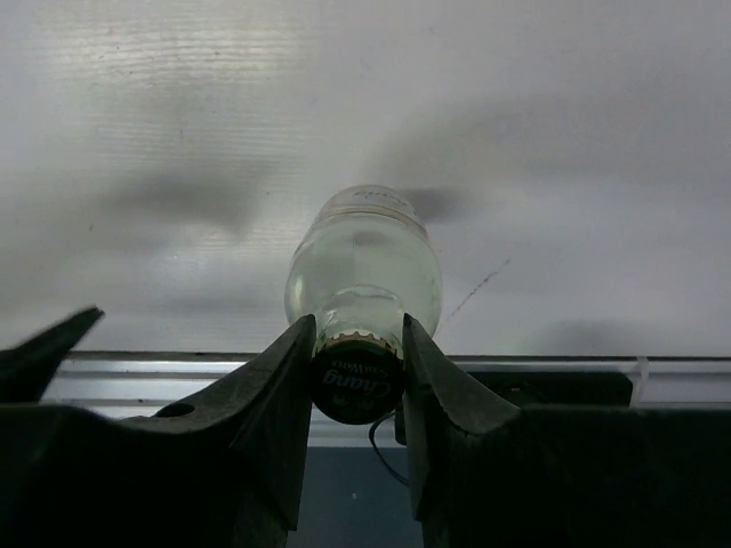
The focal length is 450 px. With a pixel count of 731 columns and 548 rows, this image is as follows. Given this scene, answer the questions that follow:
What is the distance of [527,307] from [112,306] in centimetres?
34.5

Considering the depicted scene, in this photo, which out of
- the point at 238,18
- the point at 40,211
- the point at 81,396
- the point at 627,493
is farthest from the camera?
the point at 81,396

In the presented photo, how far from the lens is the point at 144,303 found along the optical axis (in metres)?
0.373

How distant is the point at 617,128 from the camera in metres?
0.317

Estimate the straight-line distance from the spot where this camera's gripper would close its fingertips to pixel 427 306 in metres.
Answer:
0.049

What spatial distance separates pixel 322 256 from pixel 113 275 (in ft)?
0.891

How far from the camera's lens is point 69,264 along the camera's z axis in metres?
0.364

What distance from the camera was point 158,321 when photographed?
37.8cm

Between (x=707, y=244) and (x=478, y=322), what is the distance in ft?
0.608

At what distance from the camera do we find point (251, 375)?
9.5 centimetres

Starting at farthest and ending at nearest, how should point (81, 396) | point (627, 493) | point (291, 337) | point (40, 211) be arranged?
1. point (81, 396)
2. point (40, 211)
3. point (291, 337)
4. point (627, 493)

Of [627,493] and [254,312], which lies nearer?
[627,493]

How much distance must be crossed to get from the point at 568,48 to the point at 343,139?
0.543ft

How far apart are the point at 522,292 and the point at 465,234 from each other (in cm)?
6.9

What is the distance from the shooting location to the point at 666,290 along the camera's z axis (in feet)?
1.171

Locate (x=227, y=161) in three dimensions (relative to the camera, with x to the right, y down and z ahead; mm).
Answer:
(-109, -82, 333)

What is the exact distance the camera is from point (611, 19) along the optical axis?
11.61 inches

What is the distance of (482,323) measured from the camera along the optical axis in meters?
0.371

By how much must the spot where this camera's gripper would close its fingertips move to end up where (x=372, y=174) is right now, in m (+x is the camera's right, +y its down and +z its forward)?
(0.004, -0.091, 0.183)

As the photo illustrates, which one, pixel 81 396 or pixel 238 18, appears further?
pixel 81 396

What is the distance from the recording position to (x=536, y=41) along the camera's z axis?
30.1 centimetres

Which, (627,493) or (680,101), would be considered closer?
(627,493)

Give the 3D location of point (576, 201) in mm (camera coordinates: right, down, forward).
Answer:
(151, -53, 335)

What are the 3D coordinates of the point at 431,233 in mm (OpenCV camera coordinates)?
(43, -29, 346)

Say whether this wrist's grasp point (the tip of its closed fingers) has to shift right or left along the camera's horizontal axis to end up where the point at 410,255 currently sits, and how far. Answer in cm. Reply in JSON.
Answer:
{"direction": "right", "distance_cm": 2.0}

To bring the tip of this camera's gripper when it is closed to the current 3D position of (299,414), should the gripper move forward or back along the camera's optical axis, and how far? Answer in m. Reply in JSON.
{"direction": "back", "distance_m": 0.078}

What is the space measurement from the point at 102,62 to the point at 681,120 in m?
0.411
